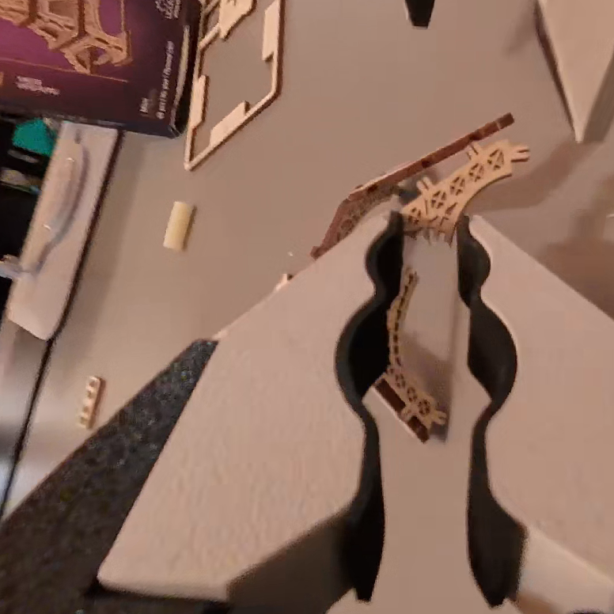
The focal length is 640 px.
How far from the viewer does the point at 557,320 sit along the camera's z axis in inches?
3.75

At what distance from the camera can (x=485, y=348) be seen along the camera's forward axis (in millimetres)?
100

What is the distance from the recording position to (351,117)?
0.25 m

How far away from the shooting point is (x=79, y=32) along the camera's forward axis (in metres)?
0.40

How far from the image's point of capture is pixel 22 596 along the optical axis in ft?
0.23

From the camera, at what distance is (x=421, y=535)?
17.7 cm
